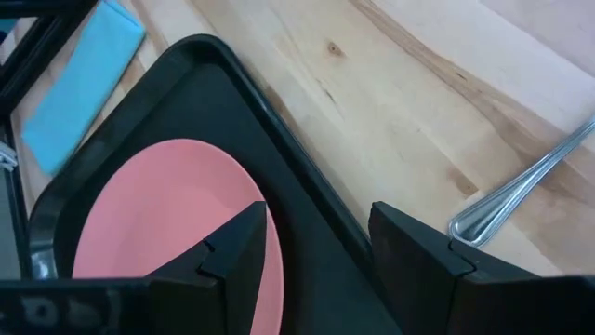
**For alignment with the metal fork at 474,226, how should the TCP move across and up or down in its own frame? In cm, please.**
You'd move 9.9cm to the right and 4.4cm down.

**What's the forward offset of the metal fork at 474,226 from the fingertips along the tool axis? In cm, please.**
Close to 6.5cm.

